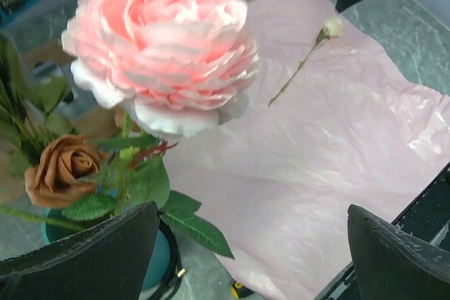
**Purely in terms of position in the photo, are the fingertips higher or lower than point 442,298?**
higher

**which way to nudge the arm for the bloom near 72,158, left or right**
left

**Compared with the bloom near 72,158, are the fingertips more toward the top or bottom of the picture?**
bottom

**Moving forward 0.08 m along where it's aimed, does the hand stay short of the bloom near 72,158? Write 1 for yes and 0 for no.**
0

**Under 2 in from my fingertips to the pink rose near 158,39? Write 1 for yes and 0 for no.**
0

